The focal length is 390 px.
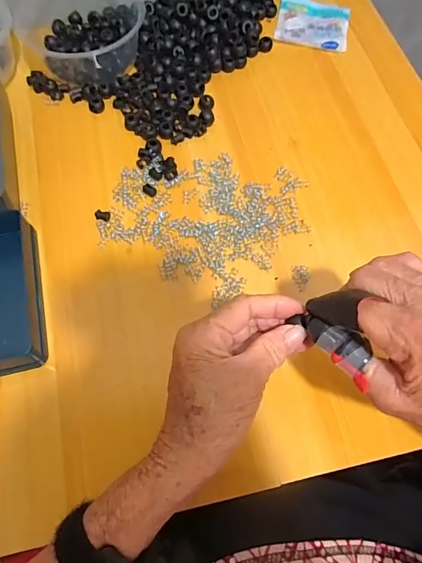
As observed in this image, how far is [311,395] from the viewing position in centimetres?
32.7

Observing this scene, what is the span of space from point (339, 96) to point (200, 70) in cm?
17.0

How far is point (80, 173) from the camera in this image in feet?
1.420

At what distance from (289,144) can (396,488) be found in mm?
360

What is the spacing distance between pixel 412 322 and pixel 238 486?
0.186 metres

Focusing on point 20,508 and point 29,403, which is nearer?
point 20,508

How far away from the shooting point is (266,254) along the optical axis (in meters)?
0.387

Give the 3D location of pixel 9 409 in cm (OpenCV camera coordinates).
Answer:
(-16.5, 10.5, 31.7)

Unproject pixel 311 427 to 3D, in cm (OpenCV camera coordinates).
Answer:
(8.2, 12.0, 31.5)

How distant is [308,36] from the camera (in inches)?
21.25

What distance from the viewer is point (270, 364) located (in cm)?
25.0

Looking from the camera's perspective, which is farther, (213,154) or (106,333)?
(213,154)

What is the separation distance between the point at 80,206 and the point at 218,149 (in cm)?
16.4

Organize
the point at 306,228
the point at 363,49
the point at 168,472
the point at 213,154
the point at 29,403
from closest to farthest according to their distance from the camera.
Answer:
1. the point at 168,472
2. the point at 29,403
3. the point at 306,228
4. the point at 213,154
5. the point at 363,49

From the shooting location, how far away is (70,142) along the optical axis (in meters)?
0.456

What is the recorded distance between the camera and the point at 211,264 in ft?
1.254

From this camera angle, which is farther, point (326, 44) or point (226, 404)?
point (326, 44)

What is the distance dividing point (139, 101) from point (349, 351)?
1.270 feet

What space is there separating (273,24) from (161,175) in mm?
288

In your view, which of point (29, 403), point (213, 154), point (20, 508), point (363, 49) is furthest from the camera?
point (363, 49)

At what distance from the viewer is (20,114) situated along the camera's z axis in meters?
0.478

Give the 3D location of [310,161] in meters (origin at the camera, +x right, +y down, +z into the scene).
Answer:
(0.110, -0.131, 0.442)

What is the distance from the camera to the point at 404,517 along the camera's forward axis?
307mm
